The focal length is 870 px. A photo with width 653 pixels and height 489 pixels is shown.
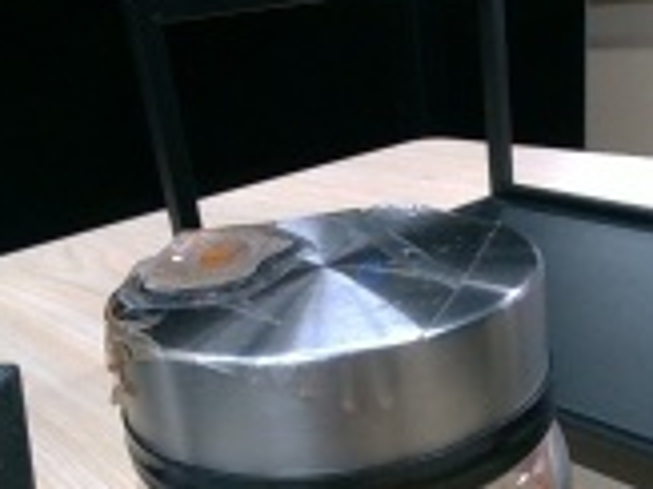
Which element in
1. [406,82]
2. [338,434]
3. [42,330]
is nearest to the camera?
[338,434]

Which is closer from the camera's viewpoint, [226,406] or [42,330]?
[226,406]

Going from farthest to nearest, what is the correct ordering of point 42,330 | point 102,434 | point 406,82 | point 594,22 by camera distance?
point 594,22 → point 406,82 → point 42,330 → point 102,434

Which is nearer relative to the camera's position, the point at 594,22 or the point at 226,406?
the point at 226,406

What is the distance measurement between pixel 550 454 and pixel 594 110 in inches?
78.59

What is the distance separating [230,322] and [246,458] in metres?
0.015

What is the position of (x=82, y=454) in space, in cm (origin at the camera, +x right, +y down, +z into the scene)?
(-8.5, 7.4, 30.2)

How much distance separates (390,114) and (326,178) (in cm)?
95.4

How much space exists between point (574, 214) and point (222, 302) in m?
0.415

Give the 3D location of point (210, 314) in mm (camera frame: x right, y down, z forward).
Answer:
(-13, 8, 98)

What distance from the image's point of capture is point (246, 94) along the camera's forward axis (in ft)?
5.269

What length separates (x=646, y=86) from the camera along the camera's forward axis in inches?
73.14

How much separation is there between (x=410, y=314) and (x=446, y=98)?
5.050ft

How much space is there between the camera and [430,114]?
5.253 ft

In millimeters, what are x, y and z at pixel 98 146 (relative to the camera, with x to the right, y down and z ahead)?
(-387, -163, 1527)

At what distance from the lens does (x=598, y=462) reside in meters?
0.257

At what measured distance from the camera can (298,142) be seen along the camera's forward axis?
1.629 metres

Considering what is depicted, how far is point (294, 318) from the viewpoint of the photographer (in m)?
0.094

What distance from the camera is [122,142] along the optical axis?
1.553 m

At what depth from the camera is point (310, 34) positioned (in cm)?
157.9

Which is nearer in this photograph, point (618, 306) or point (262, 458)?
point (262, 458)

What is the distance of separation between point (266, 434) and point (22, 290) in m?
0.446

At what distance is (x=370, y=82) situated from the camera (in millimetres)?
1599
